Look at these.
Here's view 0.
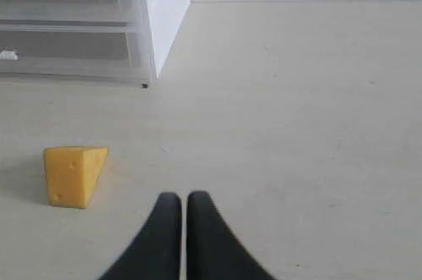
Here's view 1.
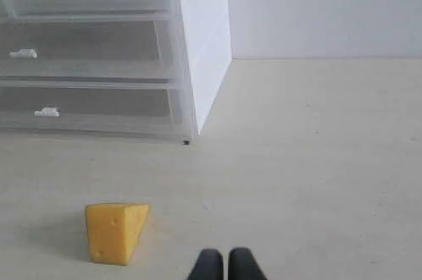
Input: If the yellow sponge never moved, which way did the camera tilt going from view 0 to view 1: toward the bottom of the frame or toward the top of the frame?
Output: Toward the top of the frame.
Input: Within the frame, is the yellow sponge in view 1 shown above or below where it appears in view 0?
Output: Below.
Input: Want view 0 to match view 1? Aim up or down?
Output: Up.
